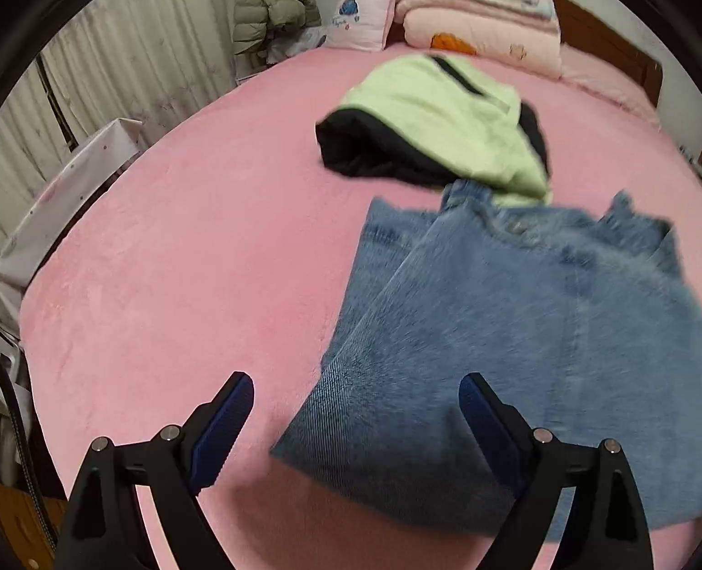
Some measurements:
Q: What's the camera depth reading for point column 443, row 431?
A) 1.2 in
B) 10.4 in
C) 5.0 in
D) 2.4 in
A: C
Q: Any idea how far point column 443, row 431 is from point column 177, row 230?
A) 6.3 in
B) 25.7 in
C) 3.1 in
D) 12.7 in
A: D
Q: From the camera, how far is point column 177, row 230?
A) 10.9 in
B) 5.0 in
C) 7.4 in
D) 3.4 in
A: A
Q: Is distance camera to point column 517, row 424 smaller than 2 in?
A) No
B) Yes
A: A
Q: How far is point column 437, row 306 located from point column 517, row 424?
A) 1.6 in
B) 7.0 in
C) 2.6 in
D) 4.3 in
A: D
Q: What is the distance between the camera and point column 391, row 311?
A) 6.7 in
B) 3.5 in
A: A
